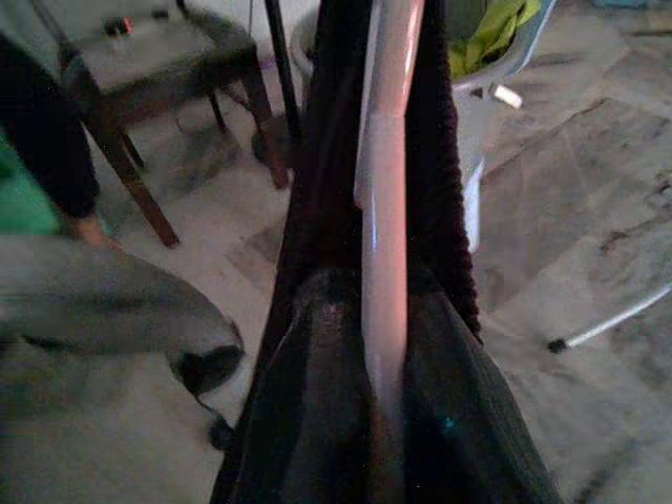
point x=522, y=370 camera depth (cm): 84
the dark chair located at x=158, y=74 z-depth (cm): 88
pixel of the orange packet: No orange packet visible.
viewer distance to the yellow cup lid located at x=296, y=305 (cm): Not in view.
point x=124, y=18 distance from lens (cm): 105
